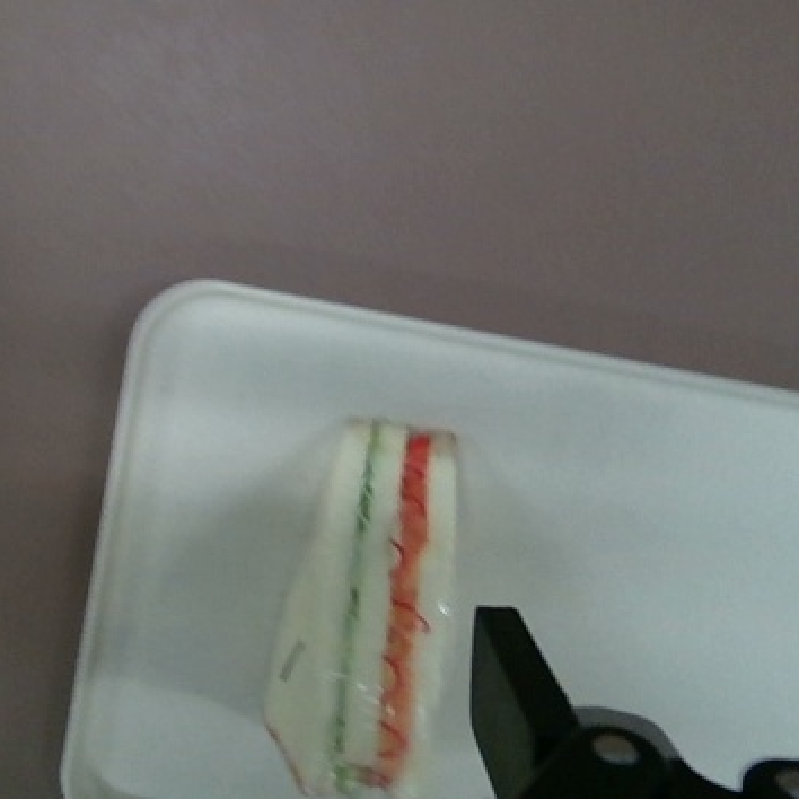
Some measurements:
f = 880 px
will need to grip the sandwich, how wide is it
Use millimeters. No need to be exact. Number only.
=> 68
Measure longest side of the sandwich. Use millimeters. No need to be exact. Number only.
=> 146
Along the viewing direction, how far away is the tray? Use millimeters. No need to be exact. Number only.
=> 383
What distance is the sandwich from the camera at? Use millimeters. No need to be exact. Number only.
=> 325
